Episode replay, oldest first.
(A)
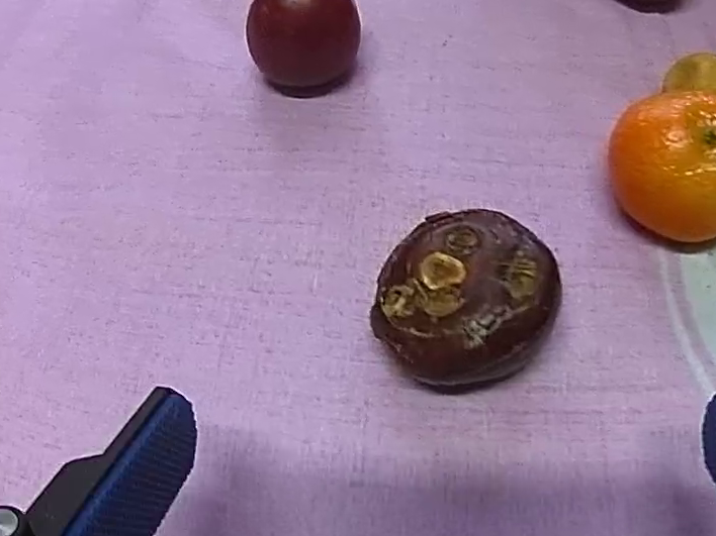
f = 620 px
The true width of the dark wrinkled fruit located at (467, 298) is 42 mm.
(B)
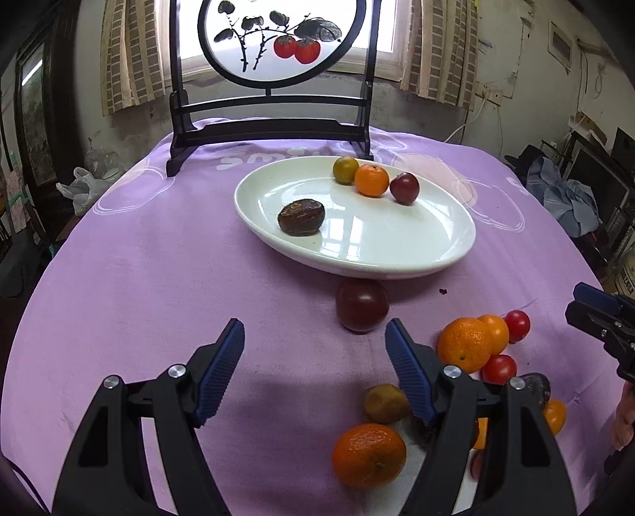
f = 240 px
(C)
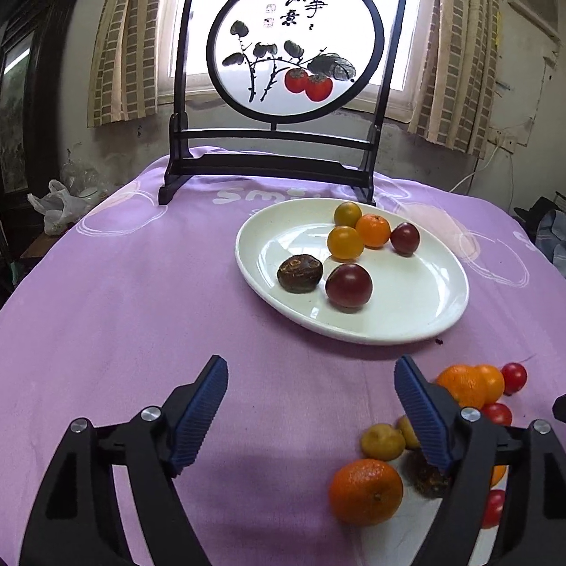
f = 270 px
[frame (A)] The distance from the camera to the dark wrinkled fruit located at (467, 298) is 130 mm.
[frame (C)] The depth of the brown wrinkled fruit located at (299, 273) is 244 mm.
